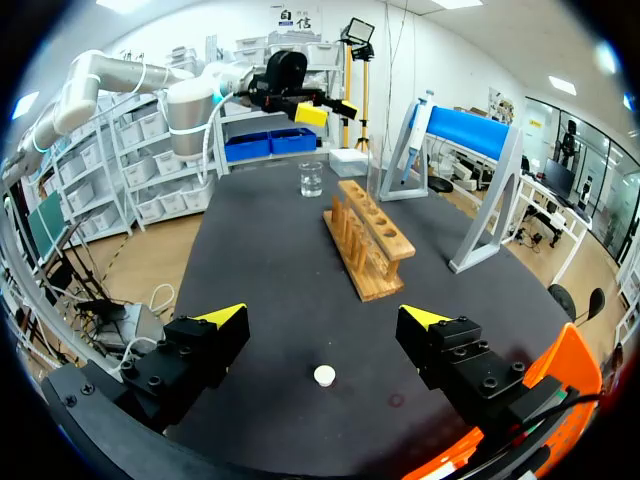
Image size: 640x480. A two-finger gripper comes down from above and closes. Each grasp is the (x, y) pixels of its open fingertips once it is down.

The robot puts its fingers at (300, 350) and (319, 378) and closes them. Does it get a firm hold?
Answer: No

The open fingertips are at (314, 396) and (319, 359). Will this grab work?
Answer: Yes

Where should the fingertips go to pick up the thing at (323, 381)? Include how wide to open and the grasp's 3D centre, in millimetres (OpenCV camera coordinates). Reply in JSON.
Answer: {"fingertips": [[305, 379], [344, 377]], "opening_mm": 43, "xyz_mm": [1, 161, 196]}

